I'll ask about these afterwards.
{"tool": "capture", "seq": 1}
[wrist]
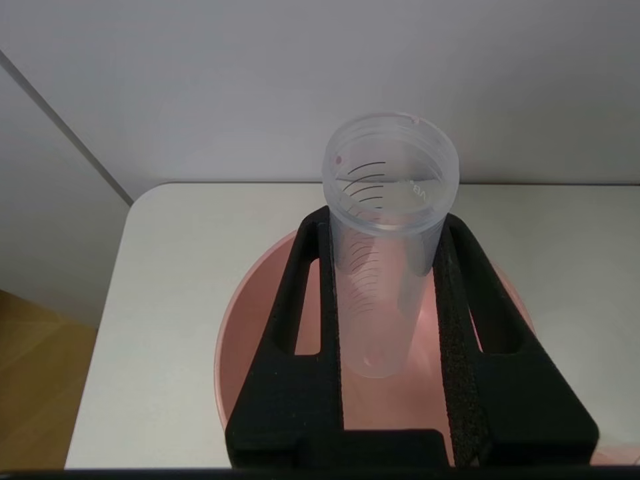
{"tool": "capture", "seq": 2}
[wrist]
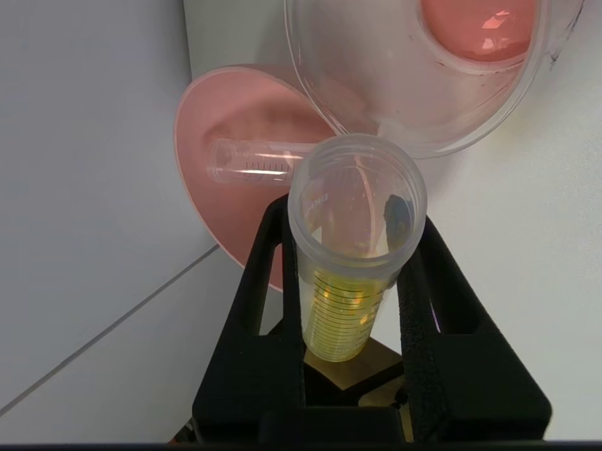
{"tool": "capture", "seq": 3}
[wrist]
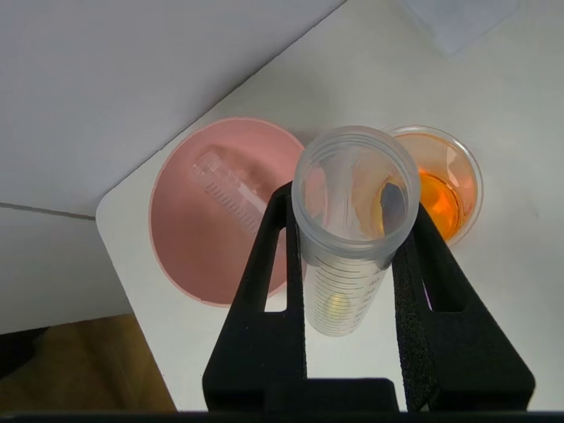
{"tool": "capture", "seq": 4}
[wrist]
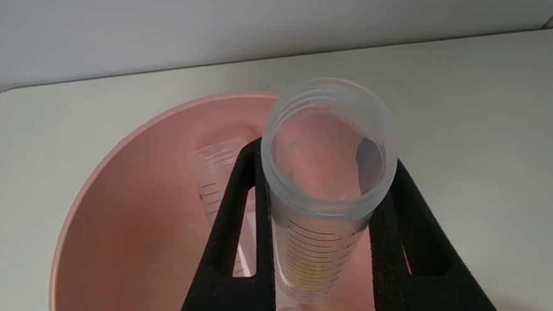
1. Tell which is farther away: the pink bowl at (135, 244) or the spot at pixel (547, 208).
the spot at pixel (547, 208)
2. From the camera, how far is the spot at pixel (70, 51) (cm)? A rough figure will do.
~24 centimeters
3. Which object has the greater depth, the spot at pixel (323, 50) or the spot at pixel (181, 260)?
the spot at pixel (323, 50)
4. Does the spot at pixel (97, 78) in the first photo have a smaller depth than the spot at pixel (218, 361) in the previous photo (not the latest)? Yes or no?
no
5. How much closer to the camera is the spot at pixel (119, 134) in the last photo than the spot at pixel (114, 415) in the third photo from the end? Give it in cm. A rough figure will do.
19 centimeters
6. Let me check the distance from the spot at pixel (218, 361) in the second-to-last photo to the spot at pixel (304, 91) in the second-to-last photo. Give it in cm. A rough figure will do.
~34 centimeters
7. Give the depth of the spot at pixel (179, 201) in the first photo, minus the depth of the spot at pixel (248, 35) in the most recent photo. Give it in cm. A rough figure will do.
8 centimeters
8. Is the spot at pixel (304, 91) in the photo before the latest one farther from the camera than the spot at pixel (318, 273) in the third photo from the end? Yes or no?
yes
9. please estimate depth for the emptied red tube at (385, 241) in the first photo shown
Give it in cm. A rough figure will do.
~10 centimeters
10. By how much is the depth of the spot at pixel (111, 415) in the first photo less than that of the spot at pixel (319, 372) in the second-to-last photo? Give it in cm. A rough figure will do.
7 centimeters
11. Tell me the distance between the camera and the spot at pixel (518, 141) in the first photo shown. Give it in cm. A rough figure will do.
~27 centimeters
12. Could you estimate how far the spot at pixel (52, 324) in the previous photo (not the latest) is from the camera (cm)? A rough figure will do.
~79 centimeters
